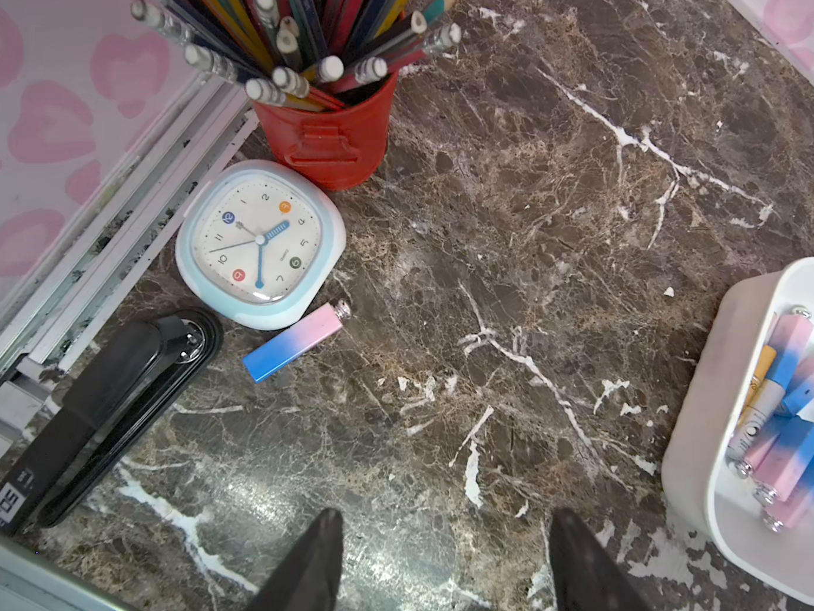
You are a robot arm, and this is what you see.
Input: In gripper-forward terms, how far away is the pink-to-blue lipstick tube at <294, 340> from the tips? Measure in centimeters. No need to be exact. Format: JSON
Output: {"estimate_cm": 18}
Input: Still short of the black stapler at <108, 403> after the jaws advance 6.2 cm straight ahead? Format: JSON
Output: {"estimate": true}
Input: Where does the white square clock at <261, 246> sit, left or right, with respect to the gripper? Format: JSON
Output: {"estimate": "left"}
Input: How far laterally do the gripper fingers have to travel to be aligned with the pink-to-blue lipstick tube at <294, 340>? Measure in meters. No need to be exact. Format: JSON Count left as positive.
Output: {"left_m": 0.11}
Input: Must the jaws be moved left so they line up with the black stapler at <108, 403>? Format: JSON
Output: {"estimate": true}
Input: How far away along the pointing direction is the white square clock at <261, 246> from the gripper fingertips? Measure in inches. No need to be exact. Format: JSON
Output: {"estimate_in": 7}
